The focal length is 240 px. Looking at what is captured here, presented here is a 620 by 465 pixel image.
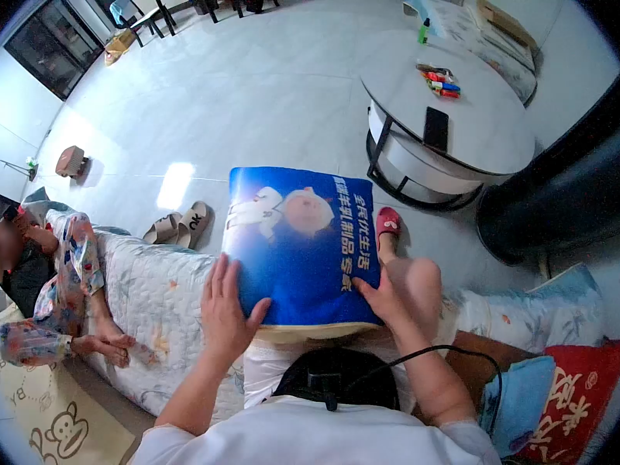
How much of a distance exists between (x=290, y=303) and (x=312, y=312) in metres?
0.04

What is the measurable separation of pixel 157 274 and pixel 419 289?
2.171 feet

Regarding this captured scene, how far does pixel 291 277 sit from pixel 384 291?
16.7cm

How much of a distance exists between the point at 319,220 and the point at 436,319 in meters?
0.34

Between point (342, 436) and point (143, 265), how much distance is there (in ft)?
2.16

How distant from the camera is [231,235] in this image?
39.2cm

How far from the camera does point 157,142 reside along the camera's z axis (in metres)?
1.11

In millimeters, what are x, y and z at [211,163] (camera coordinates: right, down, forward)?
(-471, -337, 1048)

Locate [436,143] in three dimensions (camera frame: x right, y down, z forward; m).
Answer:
(0.358, -0.252, 0.572)

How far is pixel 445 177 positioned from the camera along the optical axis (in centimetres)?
74.9

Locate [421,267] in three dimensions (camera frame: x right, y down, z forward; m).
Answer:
(0.240, 0.074, 0.471)

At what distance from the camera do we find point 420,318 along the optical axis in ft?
1.43

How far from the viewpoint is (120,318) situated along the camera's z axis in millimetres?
542

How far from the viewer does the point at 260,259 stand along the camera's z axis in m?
0.36

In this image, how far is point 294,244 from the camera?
0.38m

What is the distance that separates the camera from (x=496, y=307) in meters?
0.48

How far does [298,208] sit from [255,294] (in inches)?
6.44

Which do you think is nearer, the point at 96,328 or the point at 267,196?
the point at 267,196

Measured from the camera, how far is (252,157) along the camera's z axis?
1.07 metres

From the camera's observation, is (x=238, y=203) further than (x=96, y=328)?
No
